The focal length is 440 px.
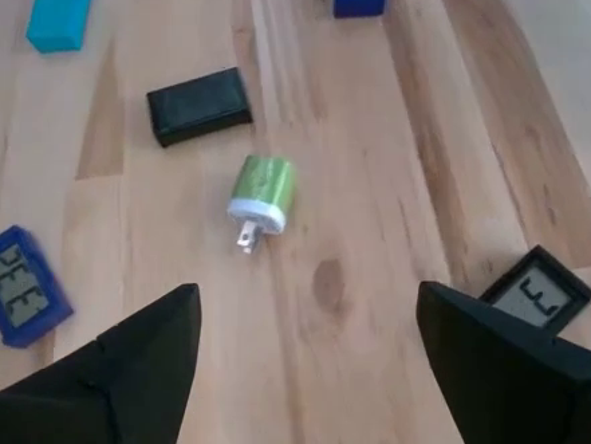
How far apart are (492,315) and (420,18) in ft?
0.893

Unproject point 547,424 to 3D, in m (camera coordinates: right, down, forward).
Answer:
(0.037, 0.030, 0.065)

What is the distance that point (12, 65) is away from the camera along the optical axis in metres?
0.310

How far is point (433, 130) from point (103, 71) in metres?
0.229

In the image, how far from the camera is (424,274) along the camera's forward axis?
0.239m

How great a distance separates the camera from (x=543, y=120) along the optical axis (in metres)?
0.269

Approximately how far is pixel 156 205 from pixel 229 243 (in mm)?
53

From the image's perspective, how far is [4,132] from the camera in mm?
288

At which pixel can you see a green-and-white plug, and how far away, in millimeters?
(264, 195), 228 millimeters

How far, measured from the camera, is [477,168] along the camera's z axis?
0.260 meters

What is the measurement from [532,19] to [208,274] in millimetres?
271

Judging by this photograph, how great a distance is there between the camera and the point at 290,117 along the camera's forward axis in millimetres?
280

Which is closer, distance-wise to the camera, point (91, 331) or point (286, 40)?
point (91, 331)

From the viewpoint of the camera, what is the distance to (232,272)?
0.244m

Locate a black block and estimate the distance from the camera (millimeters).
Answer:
(197, 106), 269 millimeters

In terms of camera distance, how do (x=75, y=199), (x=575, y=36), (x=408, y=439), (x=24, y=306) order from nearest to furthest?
(x=408, y=439) < (x=24, y=306) < (x=75, y=199) < (x=575, y=36)

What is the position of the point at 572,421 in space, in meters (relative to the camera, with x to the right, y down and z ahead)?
(0.038, 0.027, 0.061)

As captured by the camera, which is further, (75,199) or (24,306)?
(75,199)

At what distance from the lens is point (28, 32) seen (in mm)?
299
